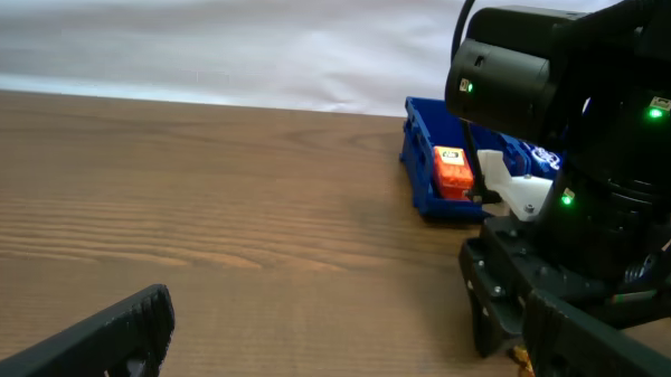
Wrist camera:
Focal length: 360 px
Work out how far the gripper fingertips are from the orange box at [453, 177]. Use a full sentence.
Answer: The straight-line distance between the gripper tips and the orange box at [453, 177] is 0.320 m.
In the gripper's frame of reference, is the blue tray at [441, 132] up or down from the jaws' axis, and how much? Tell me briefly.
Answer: It's 0.094 m down in the gripper's frame.
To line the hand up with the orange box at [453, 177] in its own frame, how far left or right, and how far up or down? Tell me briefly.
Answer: Go 0.104 m right and 0.101 m down.
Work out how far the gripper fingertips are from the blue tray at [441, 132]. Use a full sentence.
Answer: The straight-line distance between the gripper tips and the blue tray at [441, 132] is 0.434 m.
